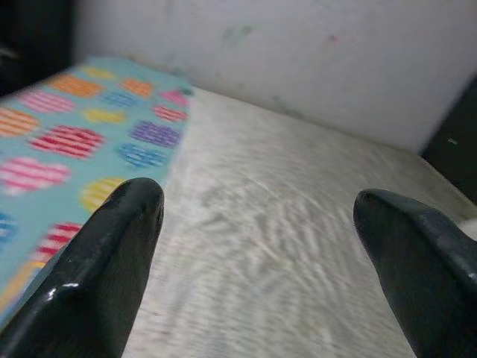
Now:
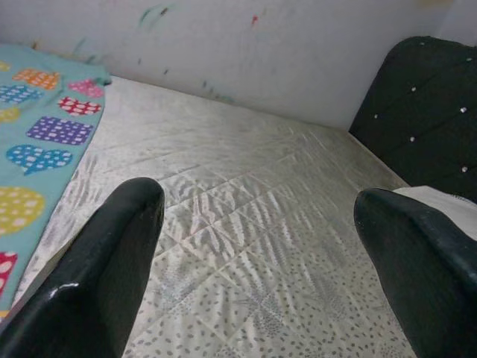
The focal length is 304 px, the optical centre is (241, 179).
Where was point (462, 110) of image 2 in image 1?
out of view
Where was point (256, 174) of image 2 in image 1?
[325, 189]
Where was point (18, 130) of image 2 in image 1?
[124, 131]
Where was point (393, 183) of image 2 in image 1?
[467, 213]
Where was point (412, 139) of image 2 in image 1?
out of view
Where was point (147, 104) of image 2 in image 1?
[225, 115]
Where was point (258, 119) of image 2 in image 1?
[327, 136]
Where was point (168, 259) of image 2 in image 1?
[249, 258]
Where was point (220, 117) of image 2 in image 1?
[291, 131]
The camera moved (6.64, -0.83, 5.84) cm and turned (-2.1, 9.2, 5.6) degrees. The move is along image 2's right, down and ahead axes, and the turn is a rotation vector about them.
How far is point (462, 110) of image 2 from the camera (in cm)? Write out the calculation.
Match in image 1: out of view, so can't triangulate
Depth ≈ 114.0 cm
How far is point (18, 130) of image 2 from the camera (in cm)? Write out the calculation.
Match in image 1: (124, 131)
Lens distortion: small
Without the rotation = (124, 131) rotated by (2.1, -9.2, -5.6) degrees = (58, 130)
Disparity in x = 58 − 18 = 40 px
Pixels from centre = 58 − 241 = -183 px
Depth = (focal length × move right − pixels from centre × move ahead) / disparity = (304 × 6.64 − (-183) × 5.84) / 40 = (2018.56 − (-1068.72)) / 40 = 3087.28 / 40 = 77.2 cm
